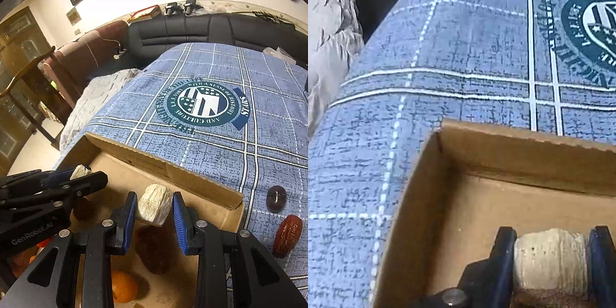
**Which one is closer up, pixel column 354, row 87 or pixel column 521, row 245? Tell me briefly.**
Pixel column 521, row 245 is nearer the lens.

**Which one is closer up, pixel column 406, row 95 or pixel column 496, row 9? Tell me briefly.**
Pixel column 406, row 95 is nearer the lens.

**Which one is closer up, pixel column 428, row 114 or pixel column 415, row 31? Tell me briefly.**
Pixel column 428, row 114 is nearer the lens.

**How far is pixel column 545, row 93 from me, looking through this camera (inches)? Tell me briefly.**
It's roughly 7.0 inches from the lens.

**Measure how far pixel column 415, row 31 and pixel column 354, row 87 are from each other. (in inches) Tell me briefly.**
Around 2.2 inches.

